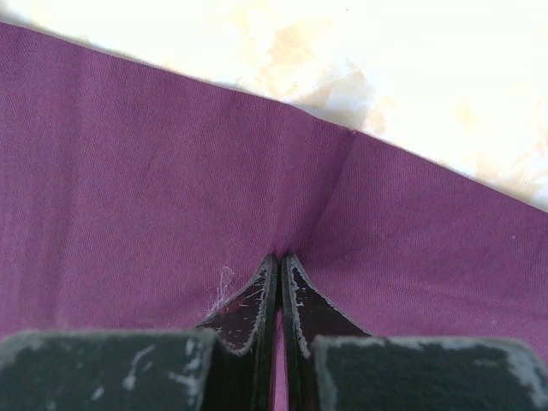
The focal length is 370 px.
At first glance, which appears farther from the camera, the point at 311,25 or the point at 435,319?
the point at 435,319

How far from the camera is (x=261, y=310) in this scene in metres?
0.086

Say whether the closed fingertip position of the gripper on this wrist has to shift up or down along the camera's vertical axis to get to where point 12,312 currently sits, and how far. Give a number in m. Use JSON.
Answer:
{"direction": "down", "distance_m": 0.021}

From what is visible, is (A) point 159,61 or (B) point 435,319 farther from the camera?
(B) point 435,319

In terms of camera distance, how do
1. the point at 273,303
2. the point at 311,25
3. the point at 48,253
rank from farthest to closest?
the point at 48,253
the point at 311,25
the point at 273,303

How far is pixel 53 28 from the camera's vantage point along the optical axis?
129 millimetres

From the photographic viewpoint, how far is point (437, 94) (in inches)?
5.16

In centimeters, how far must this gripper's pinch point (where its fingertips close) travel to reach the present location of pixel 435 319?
7.1

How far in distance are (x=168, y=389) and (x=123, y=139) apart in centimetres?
12.1

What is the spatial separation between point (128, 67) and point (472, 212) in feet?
0.452

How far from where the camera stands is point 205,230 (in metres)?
0.144

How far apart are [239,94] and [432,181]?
0.079m

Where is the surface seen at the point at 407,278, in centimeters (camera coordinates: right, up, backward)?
(5.4, -3.0, -14.7)

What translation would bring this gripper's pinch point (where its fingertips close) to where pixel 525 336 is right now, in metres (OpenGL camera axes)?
(0.107, -0.034, -0.004)

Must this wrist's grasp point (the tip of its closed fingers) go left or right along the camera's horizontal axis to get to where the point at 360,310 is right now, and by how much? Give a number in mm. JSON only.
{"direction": "right", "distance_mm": 34}

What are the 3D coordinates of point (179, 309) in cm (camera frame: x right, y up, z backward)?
(-3.9, -4.3, -15.3)

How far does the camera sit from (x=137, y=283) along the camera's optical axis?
0.492 feet

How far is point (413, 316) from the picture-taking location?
151 millimetres

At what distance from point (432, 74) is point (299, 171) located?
0.059 m

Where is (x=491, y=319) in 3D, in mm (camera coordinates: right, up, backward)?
(92, -49, -151)

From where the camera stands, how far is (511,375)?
3.0cm

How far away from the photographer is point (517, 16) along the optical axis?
0.123m

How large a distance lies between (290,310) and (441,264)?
85 mm

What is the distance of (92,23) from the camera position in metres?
0.128

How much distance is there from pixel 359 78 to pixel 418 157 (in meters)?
0.037

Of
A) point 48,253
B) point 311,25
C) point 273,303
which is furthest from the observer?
point 48,253

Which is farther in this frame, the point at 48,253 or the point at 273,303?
the point at 48,253
